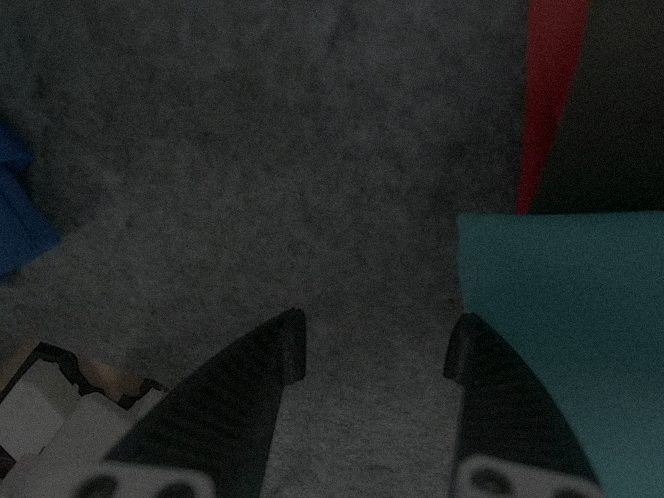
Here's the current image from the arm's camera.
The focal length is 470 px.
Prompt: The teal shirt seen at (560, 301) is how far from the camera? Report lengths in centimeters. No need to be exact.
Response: 11

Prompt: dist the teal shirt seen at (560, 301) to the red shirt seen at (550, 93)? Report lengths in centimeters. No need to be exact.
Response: 5

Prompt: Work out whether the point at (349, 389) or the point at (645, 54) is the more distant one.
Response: point at (349, 389)

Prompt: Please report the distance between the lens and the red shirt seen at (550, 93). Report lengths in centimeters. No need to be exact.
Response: 12

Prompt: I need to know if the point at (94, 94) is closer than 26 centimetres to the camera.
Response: yes

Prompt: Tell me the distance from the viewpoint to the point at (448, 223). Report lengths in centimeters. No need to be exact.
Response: 16

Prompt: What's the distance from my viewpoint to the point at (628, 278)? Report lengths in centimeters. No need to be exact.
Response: 10

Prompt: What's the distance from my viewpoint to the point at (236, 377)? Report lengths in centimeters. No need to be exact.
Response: 10

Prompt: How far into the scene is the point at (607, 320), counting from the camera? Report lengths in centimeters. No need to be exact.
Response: 11

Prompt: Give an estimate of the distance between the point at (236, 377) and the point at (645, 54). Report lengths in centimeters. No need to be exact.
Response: 11

